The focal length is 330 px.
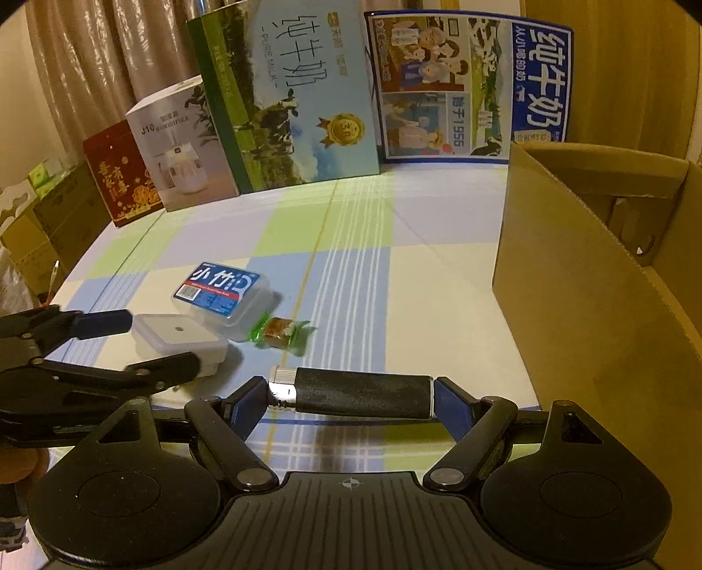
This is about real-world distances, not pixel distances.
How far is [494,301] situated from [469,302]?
0.022 metres

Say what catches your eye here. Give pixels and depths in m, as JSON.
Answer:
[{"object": "silver cap", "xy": [282, 395], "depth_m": 0.135}, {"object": "open cardboard box", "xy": [592, 272], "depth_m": 0.111}]

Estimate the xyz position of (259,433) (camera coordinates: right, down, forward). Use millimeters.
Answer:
(-61, 87, 201)

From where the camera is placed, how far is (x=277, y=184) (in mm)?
425

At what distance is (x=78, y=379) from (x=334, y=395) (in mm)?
122

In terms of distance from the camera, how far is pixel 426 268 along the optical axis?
11.15 inches

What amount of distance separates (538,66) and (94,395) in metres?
0.533

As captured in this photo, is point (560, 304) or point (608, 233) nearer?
point (608, 233)

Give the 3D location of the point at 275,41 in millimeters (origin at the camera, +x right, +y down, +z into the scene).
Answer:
(-85, -296, 277)

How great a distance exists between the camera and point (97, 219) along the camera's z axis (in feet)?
3.141

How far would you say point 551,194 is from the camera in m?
0.134

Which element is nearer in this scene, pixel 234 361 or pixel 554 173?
pixel 554 173

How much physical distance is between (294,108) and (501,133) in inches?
10.95

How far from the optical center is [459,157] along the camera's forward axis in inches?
16.33

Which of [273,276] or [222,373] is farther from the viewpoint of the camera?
[273,276]

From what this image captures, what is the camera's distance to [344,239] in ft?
1.078

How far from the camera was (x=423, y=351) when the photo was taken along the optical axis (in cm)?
22.7

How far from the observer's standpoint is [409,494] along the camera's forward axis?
5.2 centimetres
